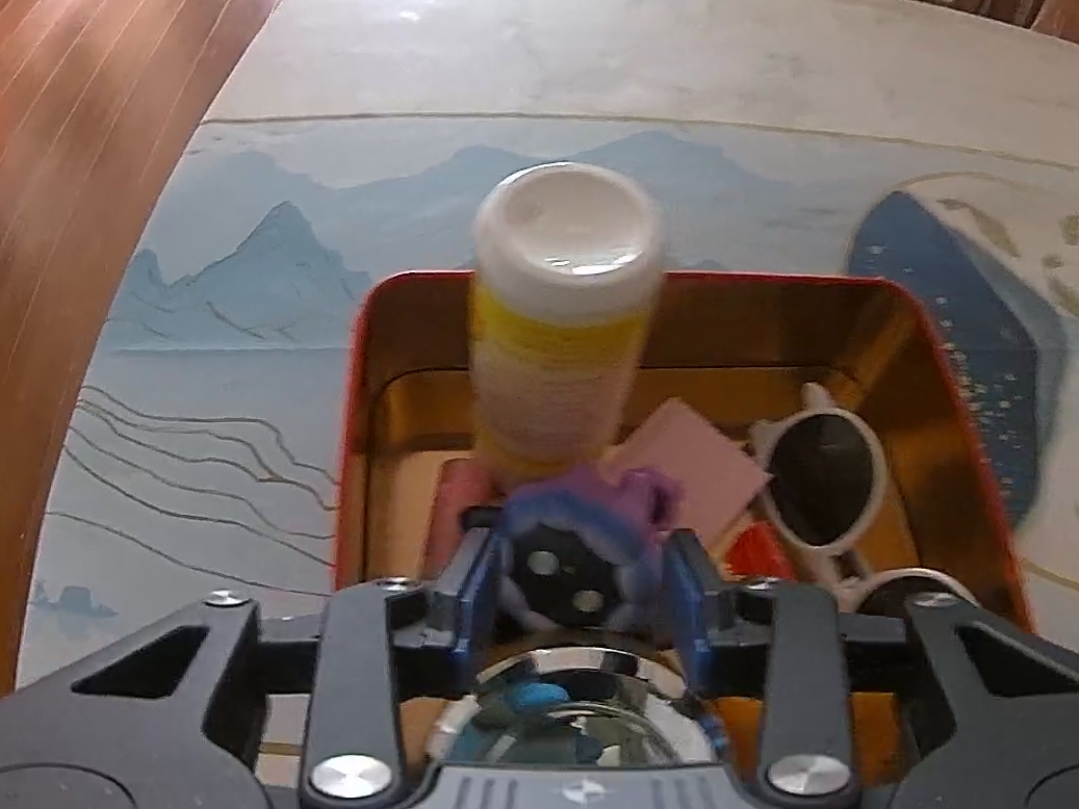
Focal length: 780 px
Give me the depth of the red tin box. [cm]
23.2 centimeters or so.

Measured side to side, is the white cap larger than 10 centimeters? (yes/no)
no

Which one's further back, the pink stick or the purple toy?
It's the pink stick.

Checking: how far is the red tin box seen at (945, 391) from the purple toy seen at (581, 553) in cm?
That's roughly 12.9 centimeters.

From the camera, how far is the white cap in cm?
Approximately 17.5 centimeters.

